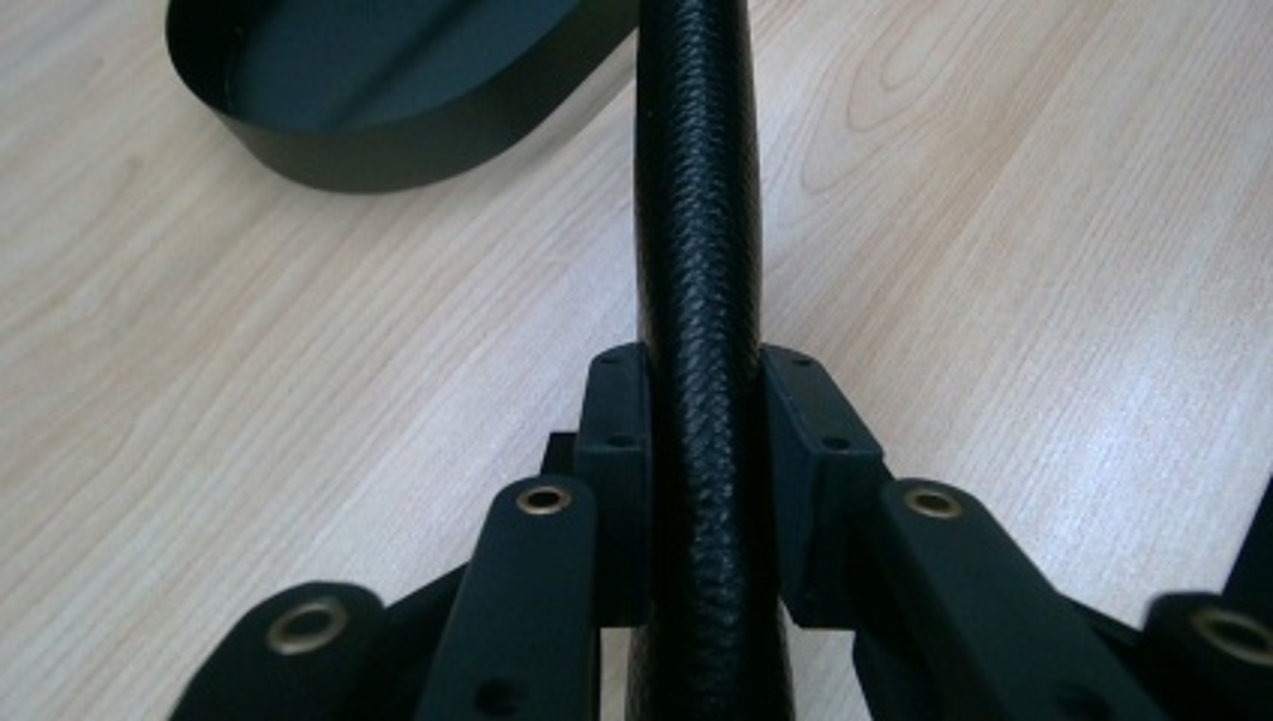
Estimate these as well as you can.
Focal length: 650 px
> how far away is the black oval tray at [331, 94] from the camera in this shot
about 250 mm
